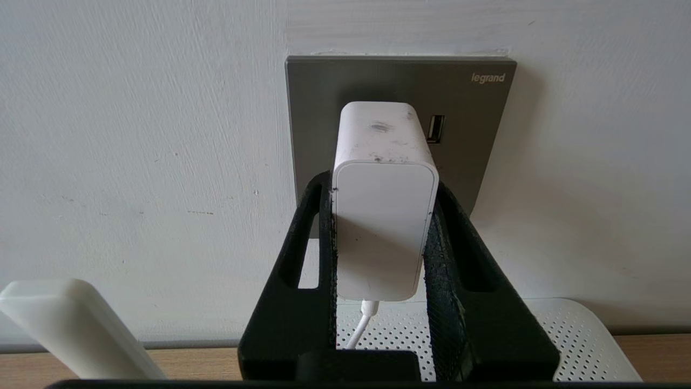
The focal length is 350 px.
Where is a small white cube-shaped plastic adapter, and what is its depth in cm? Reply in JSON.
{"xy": [384, 215], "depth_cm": 10.3}
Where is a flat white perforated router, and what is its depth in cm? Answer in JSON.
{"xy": [566, 335], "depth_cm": 20.1}
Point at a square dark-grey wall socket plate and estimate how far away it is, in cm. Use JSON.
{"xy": [475, 130], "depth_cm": 14.4}
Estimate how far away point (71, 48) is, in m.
0.130
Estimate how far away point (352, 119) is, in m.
0.117
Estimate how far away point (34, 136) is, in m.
0.152
